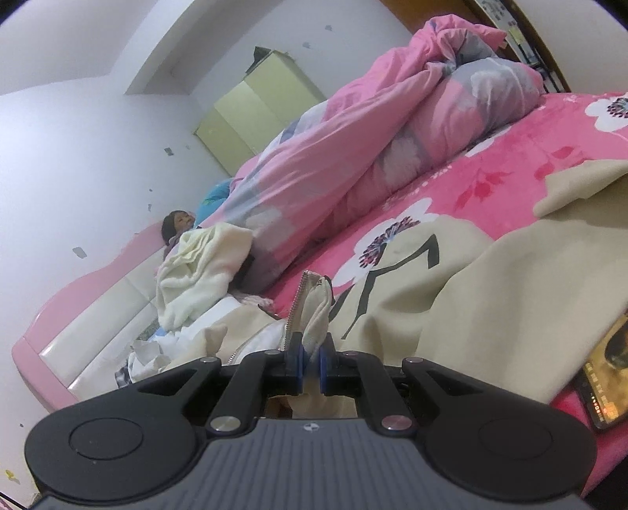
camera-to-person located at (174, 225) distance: 1.46 m
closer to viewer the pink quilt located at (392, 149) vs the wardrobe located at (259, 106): the pink quilt
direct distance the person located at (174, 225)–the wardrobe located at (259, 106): 1.23 m
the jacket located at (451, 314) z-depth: 0.21 m
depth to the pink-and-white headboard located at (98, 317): 1.06 m
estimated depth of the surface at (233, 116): 2.09 m
